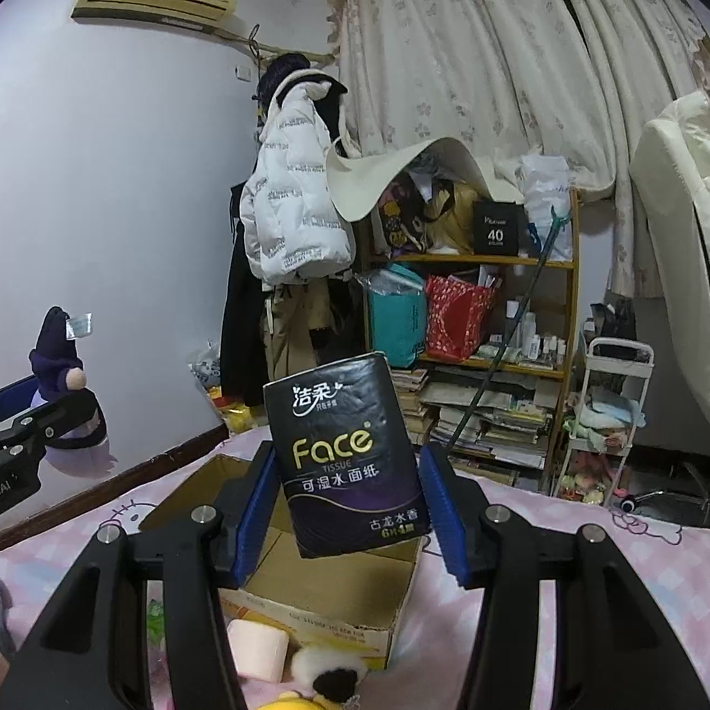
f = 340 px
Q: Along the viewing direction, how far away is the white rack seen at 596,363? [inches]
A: 26 in or so.
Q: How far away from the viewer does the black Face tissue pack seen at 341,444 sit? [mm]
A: Approximately 106 mm.
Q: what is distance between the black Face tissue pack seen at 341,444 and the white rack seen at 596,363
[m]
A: About 0.82 m, straight-line.
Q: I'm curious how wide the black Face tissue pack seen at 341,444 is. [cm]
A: Approximately 4 cm.
